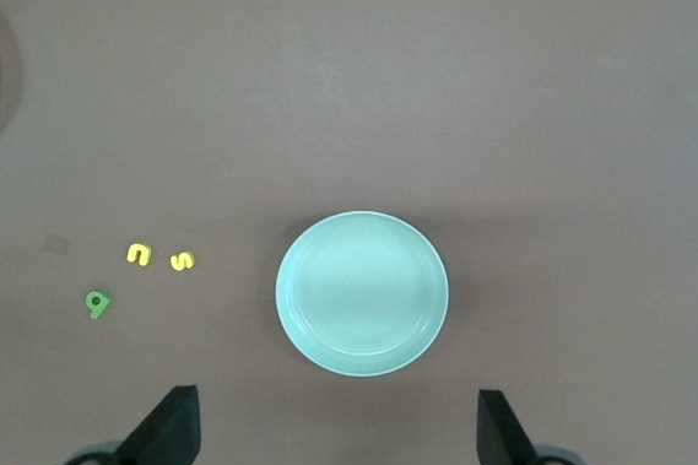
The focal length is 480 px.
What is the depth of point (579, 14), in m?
0.515
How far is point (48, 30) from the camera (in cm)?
51.8
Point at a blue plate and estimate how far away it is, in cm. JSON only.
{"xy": [362, 281], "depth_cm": 56.5}
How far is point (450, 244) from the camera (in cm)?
56.1
